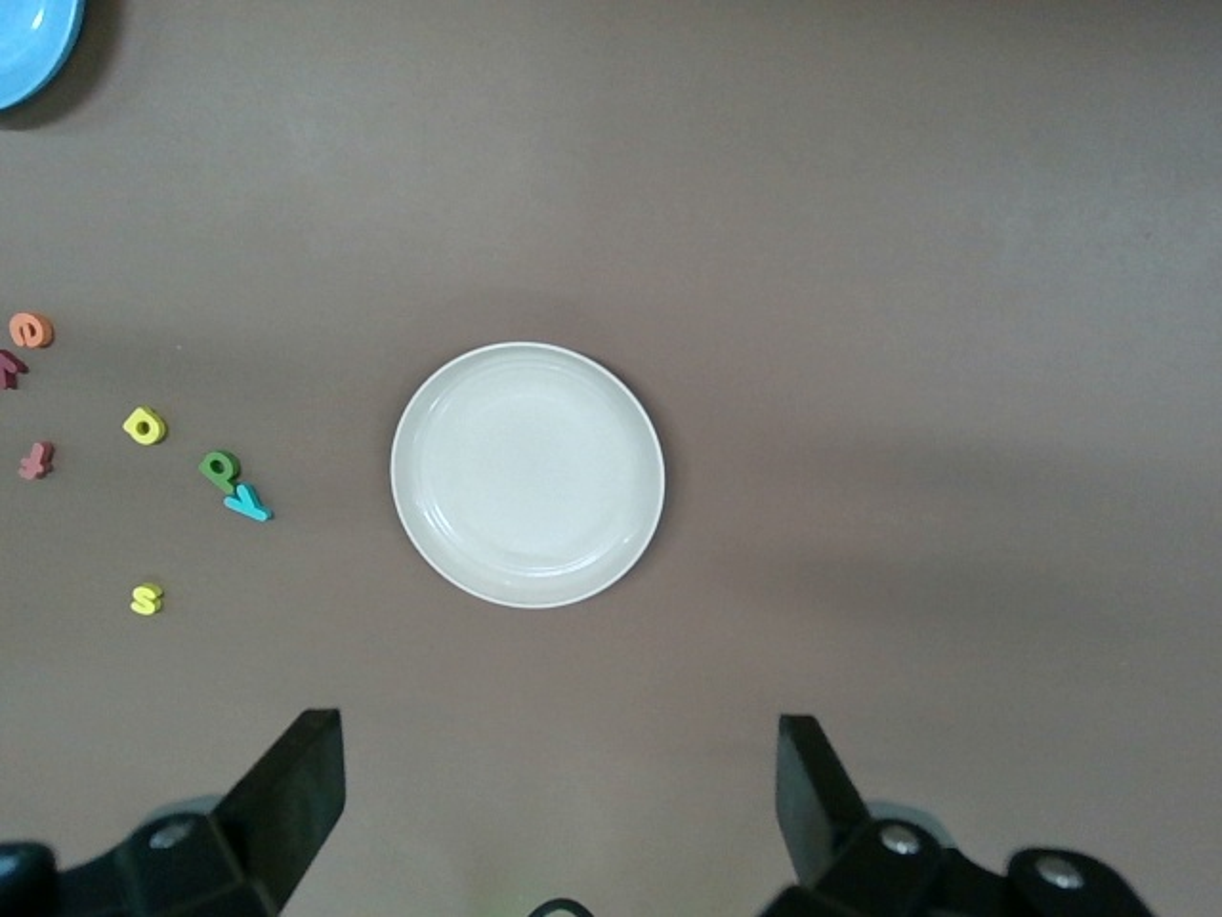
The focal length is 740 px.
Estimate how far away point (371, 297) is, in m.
0.530
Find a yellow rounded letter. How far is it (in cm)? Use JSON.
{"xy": [146, 426], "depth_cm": 56.7}
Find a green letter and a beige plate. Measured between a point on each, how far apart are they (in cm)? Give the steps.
Green letter: at (220, 469), depth ≈ 57.2 cm
Beige plate: at (529, 476), depth ≈ 55.0 cm
Offset in the image plane ≈ 24.4 cm
Depth offset = 57.2 - 55.0 = 2.2 cm
Total distance = √(offset in the image plane² + depth offset²) = √(24.4² + 2.2²) = 24.5 cm
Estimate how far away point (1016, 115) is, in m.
0.472
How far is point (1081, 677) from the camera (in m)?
0.561
